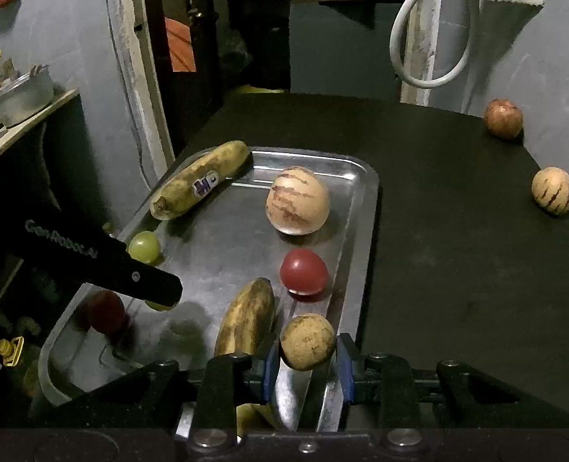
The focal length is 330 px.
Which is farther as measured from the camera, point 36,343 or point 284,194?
point 36,343

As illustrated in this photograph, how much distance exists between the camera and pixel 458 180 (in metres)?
0.327

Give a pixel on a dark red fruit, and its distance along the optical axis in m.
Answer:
[104,311], 0.196 m

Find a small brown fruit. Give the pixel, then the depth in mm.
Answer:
(308, 342), 134 mm

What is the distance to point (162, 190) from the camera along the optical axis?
0.880 ft

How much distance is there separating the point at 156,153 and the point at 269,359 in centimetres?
99.0

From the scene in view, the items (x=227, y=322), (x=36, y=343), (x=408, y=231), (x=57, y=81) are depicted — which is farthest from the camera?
(x=36, y=343)

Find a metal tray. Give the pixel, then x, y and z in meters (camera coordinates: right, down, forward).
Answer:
(361, 223), at (0.060, -0.006, 0.257)

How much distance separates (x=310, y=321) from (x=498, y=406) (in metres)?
0.092

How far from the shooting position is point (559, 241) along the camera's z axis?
25.2 centimetres

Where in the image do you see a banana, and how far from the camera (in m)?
(202,177), 0.303 m

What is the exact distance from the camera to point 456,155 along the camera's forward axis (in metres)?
0.369

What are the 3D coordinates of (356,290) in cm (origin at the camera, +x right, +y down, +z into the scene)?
(4.7, 3.9, 20.9)

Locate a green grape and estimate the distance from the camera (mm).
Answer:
(144,245), 247 mm

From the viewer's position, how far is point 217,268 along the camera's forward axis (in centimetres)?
25.2

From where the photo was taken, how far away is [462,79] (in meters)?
0.645

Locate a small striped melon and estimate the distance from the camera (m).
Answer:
[552,190], 0.264 m

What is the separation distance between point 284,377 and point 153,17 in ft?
3.192

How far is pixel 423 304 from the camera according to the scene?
0.215 m

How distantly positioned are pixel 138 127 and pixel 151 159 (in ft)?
0.385

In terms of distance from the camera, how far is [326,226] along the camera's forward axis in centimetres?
27.9

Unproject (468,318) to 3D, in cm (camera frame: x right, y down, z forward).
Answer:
(12.9, 6.0, 20.2)

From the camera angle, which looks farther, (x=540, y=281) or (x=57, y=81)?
(x=57, y=81)
